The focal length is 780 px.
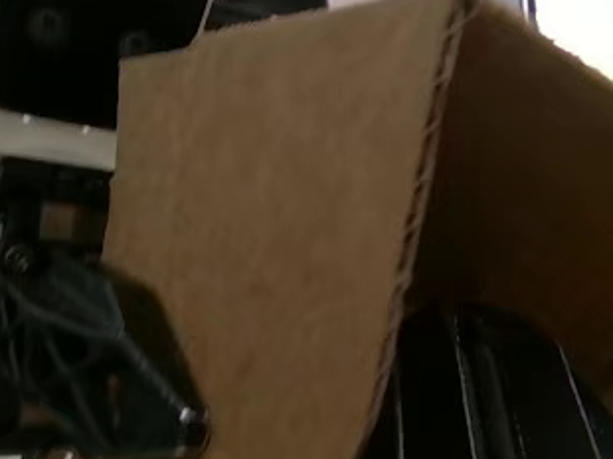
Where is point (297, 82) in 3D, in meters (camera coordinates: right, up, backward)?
(-0.001, 0.014, -0.078)

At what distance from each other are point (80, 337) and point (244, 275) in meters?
0.039

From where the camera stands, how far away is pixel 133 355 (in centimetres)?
9.9

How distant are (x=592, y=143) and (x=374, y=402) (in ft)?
0.116

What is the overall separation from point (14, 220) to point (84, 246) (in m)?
0.014

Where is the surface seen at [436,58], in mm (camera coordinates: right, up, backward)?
(10, 13, -60)

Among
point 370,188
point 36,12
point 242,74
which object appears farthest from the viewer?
point 36,12

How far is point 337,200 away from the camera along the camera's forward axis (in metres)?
0.071

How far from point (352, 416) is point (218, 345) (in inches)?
1.16

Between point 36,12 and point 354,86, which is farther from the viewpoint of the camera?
point 36,12

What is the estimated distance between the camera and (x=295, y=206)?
0.255ft

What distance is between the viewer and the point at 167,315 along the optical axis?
107 mm

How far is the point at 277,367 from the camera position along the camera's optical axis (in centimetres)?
7.7

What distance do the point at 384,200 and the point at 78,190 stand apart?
0.364 ft

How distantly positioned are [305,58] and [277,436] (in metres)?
0.037

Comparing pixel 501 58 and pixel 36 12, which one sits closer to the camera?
pixel 501 58

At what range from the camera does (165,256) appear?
110 millimetres

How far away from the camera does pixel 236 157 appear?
0.297 ft

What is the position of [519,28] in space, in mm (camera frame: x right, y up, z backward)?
(20, 18, -71)

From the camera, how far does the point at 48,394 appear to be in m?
0.122

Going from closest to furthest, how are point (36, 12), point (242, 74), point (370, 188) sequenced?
point (370, 188) < point (242, 74) < point (36, 12)

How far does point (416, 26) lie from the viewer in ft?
0.206
